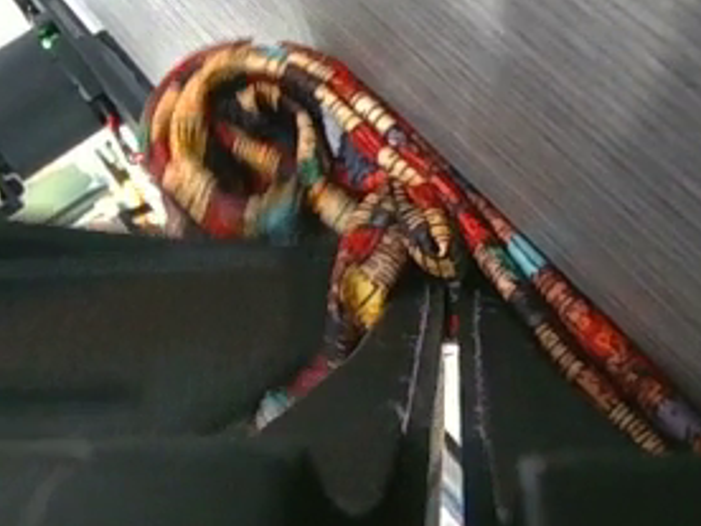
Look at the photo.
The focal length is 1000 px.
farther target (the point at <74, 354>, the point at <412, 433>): point at <74, 354>
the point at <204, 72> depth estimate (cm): 15.3
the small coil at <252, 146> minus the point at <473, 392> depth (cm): 5.5
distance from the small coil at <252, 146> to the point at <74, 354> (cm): 4.0
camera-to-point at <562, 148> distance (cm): 10.1
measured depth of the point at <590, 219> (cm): 10.7
